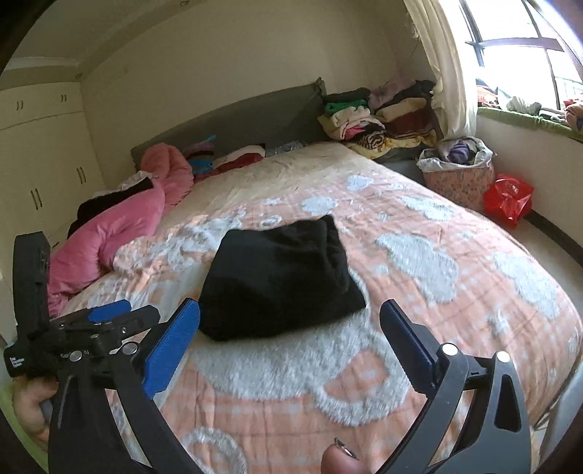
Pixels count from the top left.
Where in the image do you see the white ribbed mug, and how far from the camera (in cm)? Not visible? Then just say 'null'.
null
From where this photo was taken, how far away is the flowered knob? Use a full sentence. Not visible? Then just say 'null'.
null
